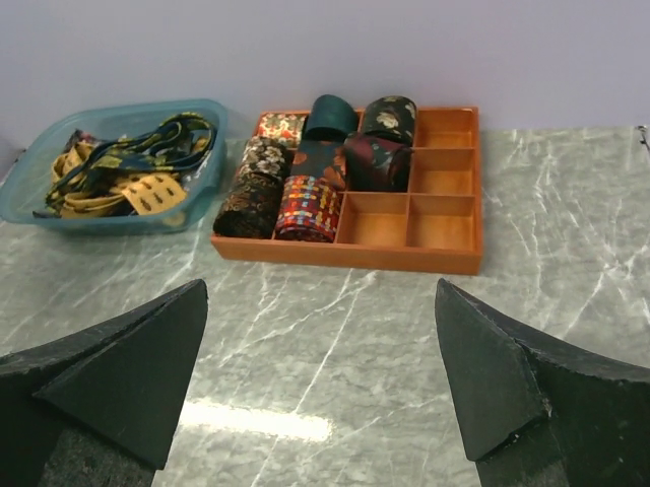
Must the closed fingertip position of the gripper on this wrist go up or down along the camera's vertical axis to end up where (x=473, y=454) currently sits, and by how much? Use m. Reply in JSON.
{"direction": "down", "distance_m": 0.039}

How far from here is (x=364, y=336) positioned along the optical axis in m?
0.473

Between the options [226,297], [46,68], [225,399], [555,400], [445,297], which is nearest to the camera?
[555,400]

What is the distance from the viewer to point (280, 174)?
0.555m

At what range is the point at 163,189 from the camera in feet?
2.017

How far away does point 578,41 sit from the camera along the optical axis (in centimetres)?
50.1

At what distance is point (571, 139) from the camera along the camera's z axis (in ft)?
1.921

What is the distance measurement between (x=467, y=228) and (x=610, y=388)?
19.35 inches

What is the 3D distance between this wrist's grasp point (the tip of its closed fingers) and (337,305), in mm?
357

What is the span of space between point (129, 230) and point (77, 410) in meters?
0.604

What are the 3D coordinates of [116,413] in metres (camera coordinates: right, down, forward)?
(-0.049, 0.039, 0.089)

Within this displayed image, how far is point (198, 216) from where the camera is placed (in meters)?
0.615

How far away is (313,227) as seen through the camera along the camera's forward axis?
48.2 centimetres

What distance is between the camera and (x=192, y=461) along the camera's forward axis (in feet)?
1.403

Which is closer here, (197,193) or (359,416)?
(359,416)

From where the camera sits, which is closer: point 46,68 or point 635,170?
point 635,170

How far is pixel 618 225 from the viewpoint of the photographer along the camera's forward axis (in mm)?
496

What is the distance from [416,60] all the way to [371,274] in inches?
12.00

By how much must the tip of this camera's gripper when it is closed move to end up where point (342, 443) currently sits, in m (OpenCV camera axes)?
(0.016, 0.192, 0.263)

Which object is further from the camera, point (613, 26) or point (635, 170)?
point (635, 170)

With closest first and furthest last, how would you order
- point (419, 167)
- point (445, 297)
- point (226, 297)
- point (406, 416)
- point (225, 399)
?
point (445, 297), point (406, 416), point (225, 399), point (226, 297), point (419, 167)

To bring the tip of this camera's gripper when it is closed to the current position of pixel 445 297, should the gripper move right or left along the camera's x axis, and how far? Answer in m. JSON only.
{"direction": "right", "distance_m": 0.044}

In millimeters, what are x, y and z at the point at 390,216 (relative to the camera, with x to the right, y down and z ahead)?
(80, -35, 554)

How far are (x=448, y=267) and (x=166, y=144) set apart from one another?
19.08 inches

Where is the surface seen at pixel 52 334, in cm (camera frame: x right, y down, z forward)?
(-39.0, 12.9, 55.1)

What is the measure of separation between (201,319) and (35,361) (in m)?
0.072

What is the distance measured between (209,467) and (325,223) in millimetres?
298
